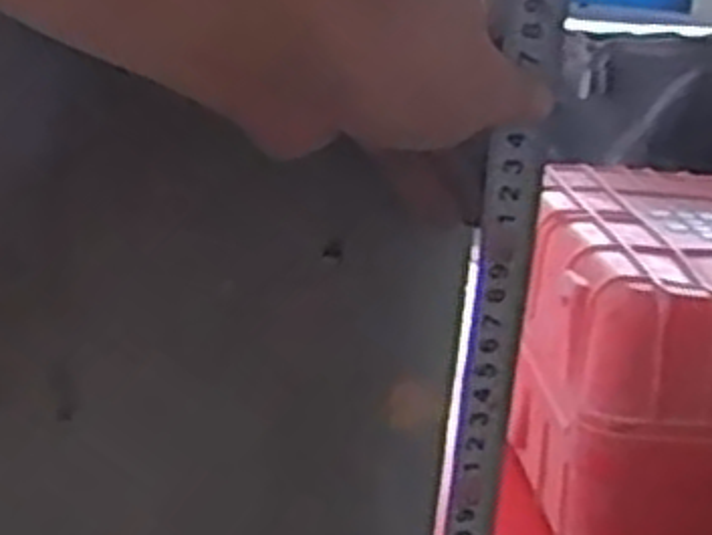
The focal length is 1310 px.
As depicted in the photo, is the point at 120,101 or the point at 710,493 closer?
the point at 120,101

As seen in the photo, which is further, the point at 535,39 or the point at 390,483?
the point at 390,483

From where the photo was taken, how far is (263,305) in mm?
509

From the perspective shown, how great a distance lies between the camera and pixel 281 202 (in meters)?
0.490

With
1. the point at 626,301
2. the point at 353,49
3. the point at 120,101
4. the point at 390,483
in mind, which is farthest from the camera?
the point at 626,301

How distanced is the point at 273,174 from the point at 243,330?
0.066m

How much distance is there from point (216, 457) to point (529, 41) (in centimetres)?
20.3

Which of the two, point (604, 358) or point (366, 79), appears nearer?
point (366, 79)

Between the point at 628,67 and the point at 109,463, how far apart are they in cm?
87.8

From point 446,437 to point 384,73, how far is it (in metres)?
0.178

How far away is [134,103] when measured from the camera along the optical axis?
0.464 metres

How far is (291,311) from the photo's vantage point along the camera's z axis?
1.681 ft

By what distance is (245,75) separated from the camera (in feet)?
1.300

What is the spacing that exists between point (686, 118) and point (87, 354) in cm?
89.1

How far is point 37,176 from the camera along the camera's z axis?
0.472 m

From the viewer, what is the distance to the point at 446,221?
49.7 centimetres

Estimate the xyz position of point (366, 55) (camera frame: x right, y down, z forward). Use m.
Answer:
(0.003, -0.065, 0.401)

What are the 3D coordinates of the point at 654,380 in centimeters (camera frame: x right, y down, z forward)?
(18.2, 6.9, 80.1)

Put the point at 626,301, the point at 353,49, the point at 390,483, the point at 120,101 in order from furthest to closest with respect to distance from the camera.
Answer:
the point at 626,301 > the point at 390,483 > the point at 120,101 > the point at 353,49

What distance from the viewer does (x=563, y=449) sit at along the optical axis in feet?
2.738

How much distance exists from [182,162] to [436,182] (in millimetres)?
95

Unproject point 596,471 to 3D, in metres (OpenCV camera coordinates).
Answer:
(0.151, 0.128, 0.828)

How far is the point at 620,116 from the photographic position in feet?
4.186
